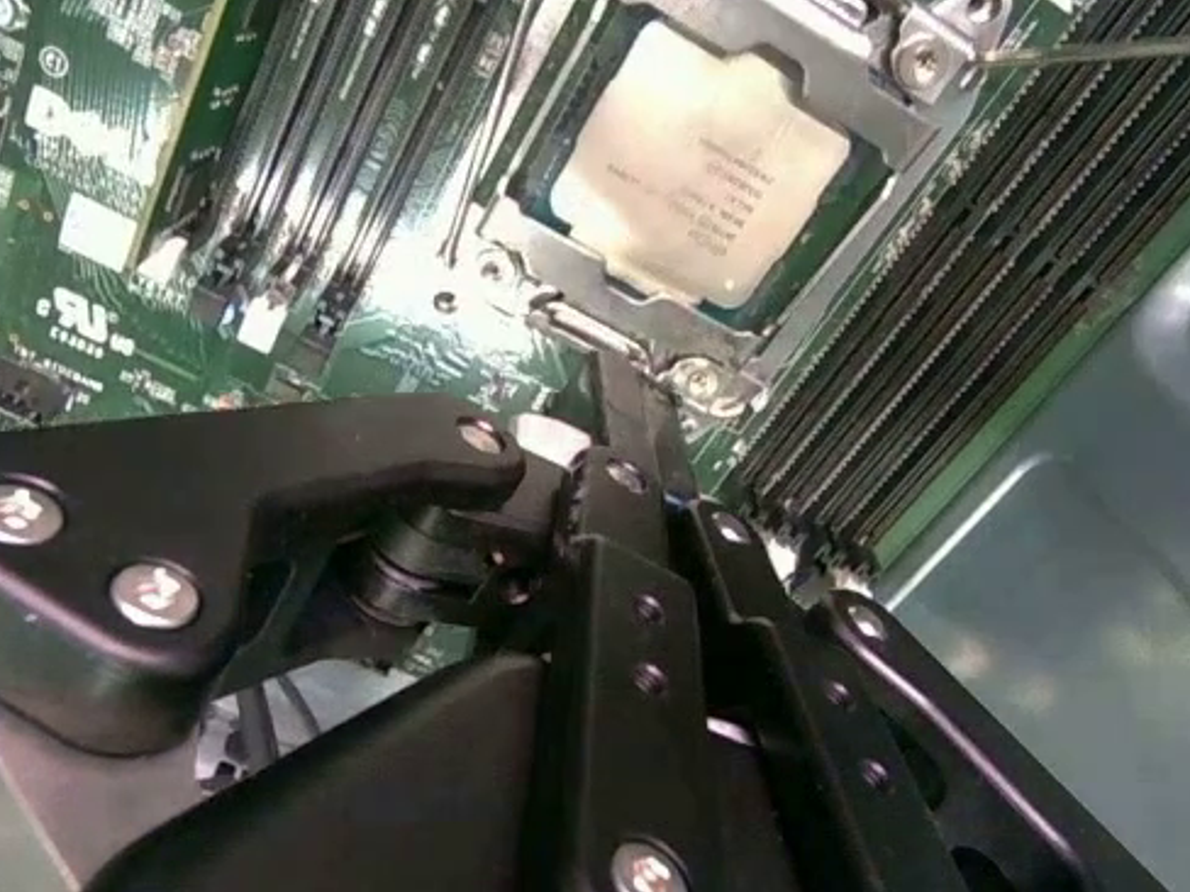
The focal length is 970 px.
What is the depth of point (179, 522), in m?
0.08
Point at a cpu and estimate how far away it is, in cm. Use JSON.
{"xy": [710, 176], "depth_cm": 17.5}
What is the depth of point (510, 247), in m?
0.18
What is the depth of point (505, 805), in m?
0.07
